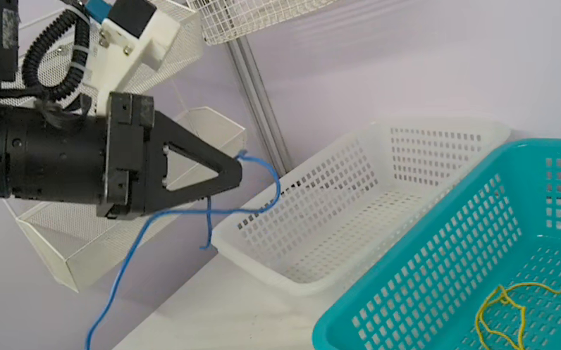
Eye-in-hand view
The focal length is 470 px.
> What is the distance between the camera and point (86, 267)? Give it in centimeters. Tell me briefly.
Around 58.0 centimeters.
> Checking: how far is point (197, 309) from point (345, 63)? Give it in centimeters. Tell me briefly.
About 43.3 centimeters apart.
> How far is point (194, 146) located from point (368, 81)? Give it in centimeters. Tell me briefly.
Best guess: 49.1 centimeters.
